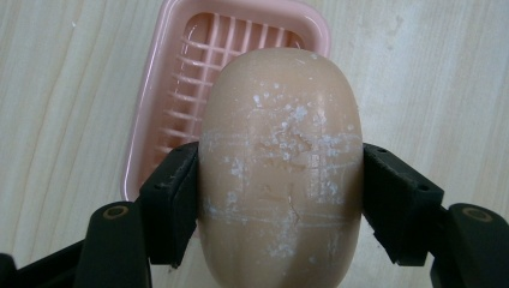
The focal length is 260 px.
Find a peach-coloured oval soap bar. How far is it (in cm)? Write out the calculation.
Pixel: (280, 184)
Edges: (199, 167), (361, 169)
Size in pixels = √((361 - 199)² + (169 - 167)²) = 162 px
Real size ≈ 5.1 cm
Depth = focal length · real size / size in pixels = 260 · 5.1 / 162 = 8.2 cm
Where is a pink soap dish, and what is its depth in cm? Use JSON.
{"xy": [209, 30], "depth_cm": 14.3}
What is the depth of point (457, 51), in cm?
15.7
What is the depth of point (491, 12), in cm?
15.7
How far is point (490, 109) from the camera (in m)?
0.157
